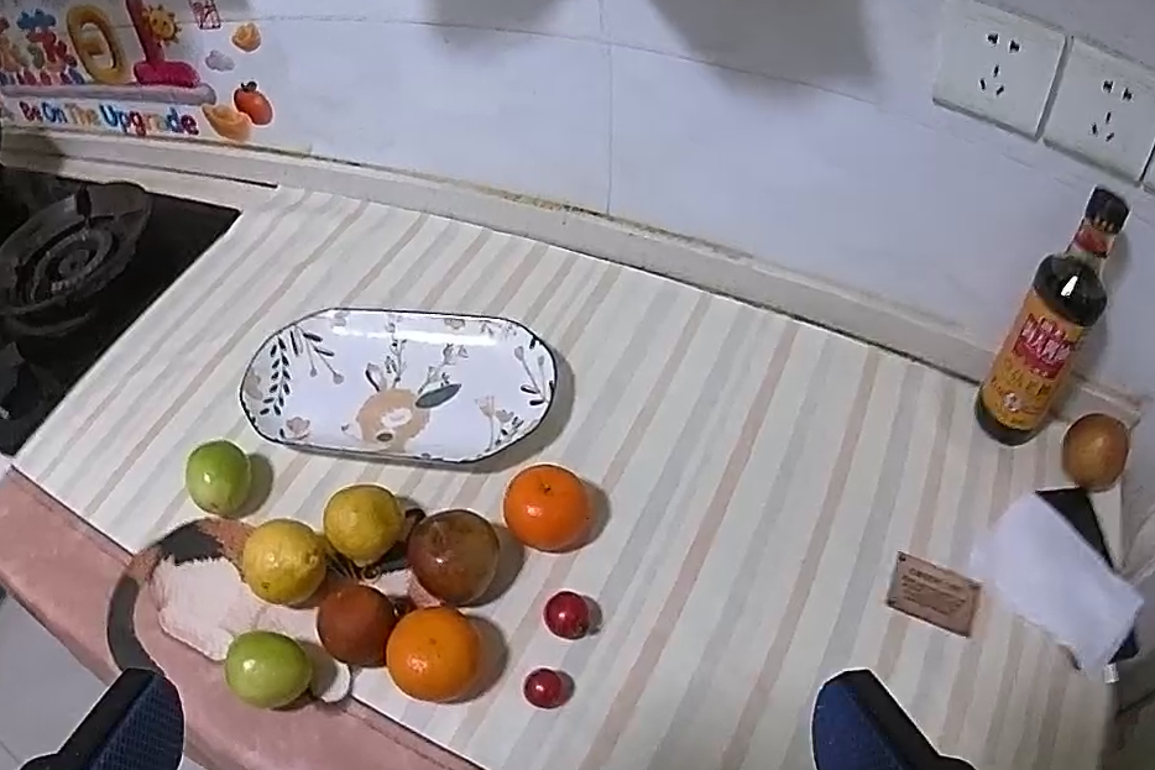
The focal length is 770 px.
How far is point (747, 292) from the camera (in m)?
0.67
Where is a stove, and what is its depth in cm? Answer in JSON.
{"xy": [9, 289], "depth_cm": 78.8}
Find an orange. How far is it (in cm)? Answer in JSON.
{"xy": [435, 647], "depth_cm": 46.9}
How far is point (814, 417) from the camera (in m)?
0.59
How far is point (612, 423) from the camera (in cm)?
61.2
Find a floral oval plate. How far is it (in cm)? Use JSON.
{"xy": [414, 385], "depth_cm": 64.8}
